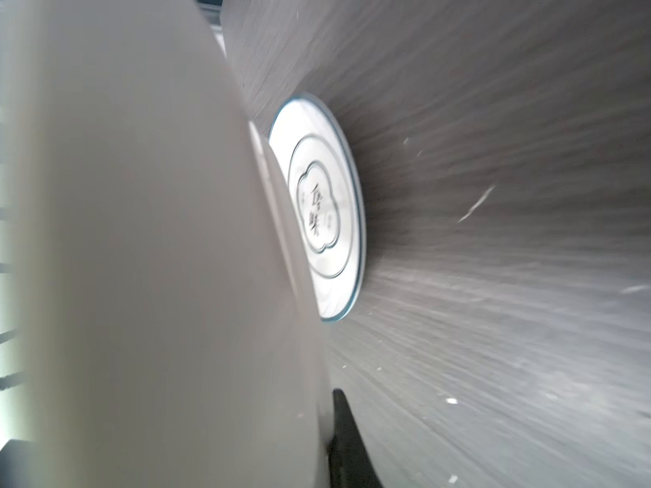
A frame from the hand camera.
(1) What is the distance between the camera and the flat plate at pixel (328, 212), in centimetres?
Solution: 24.9 centimetres
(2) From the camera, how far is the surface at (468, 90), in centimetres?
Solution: 13.3 centimetres
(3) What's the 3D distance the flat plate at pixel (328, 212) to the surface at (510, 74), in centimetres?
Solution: 15.6 centimetres
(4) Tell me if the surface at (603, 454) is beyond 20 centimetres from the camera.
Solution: nope
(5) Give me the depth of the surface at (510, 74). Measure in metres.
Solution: 0.117 metres
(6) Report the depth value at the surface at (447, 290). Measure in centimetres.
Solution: 16.4 centimetres
